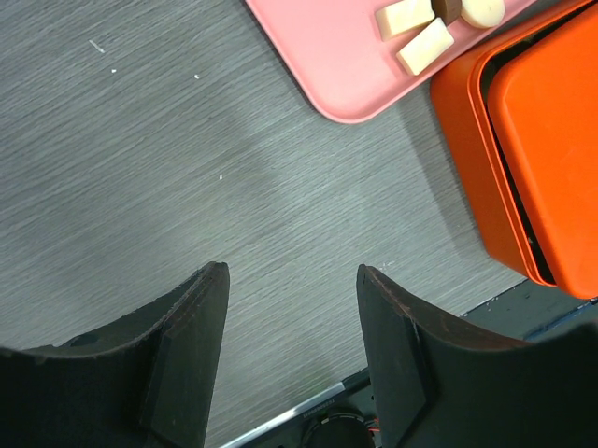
Prompt: Going 6.8 centimetres along the direction the fingers point: short of the orange lid at pixel (543, 97) still? True or false?
Response: true

Prompt: how far do the fingers have to go forward to get to the pink tray at pixel (349, 74)
Round it. Write numbers in words.
Response: seventeen centimetres

Prompt: In order to align with the orange lid at pixel (543, 97), should the arm translate left or right?
Response: right

Prompt: How far is the pink tray at pixel (349, 74) displaced sideways from the gripper fingers? Round it. Write numbers in words.
Response: right four centimetres

